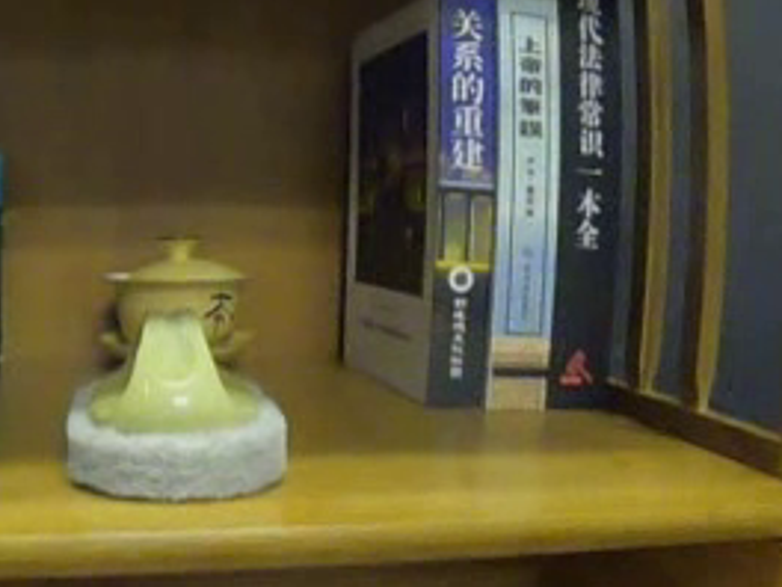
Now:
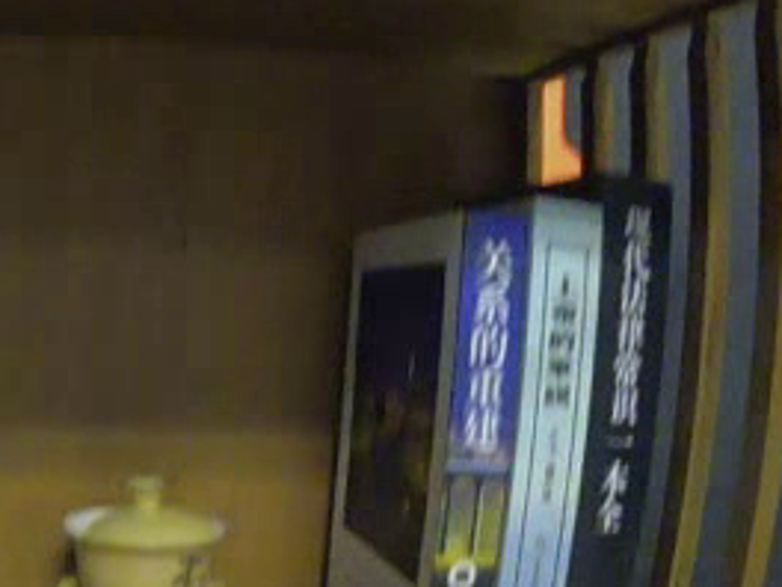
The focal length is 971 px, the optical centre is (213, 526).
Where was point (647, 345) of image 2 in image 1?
[605, 97]
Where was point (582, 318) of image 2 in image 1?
[546, 70]
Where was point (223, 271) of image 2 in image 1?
[237, 75]
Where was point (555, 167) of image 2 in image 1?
out of view
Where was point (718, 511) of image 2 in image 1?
[679, 227]
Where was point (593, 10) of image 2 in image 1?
out of view
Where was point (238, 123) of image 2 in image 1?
out of view
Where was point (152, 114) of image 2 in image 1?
out of view
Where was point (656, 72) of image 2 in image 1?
out of view
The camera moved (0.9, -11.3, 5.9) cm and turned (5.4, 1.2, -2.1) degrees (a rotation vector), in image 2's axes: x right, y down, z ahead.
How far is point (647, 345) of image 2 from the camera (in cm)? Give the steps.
In image 1: (605, 97)
Lens distortion: too large to triangulate
Estimated depth ≈ 39.3 cm
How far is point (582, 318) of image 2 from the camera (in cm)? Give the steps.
In image 1: (546, 70)
Lens distortion: too large to triangulate
Estimated depth ≈ 38.4 cm
